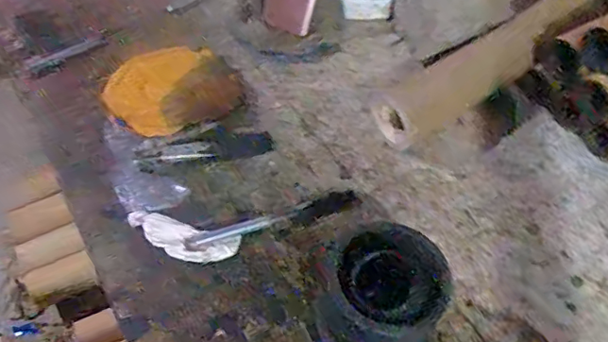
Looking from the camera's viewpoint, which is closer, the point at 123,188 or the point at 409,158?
the point at 123,188

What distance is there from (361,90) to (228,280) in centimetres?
33.0

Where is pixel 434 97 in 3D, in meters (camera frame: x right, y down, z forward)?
(0.169, -0.095, 0.715)

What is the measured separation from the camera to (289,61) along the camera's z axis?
770 millimetres

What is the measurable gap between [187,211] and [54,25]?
36.3 centimetres

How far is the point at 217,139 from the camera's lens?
0.657m

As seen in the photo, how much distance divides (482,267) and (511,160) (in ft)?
0.540

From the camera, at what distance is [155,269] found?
55.3 centimetres

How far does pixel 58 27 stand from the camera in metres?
0.763

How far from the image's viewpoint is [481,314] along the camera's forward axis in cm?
53.6

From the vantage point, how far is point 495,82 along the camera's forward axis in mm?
707

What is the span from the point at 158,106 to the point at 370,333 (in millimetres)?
372

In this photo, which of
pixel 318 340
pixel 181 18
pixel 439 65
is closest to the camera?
pixel 318 340

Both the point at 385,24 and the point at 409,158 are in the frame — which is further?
the point at 385,24

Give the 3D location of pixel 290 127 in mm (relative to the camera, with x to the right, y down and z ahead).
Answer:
(-17, -55, 691)

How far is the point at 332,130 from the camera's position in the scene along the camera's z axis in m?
0.695

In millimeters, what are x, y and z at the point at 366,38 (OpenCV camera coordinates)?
(90, -190, 793)

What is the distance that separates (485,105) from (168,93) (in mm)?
400

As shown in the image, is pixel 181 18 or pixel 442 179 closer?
pixel 442 179

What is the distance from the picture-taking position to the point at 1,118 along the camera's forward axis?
25.25 inches

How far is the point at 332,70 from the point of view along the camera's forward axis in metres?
0.768

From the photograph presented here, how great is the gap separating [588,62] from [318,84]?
324 millimetres

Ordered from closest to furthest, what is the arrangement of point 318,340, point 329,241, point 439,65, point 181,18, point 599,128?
point 318,340 < point 329,241 < point 599,128 < point 439,65 < point 181,18
